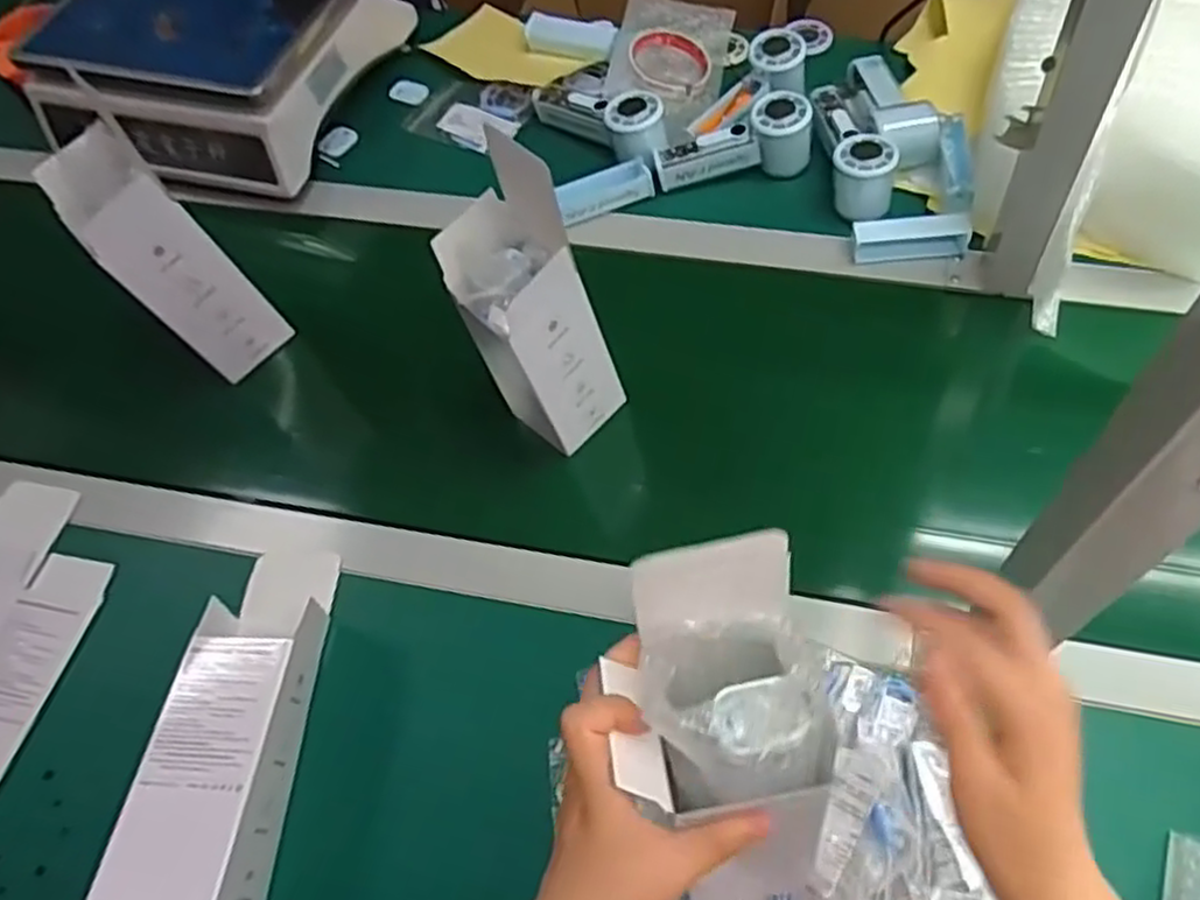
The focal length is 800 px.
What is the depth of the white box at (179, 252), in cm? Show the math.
Edges: (59, 149), (255, 368)
Physical span ≈ 23.7 cm
Apparent span = √((255 − 59)² + (368 − 149)²) = 294 px
Depth = focal length × physical span / apparent span = 800 × 23.7 / 294 = 64.5 cm
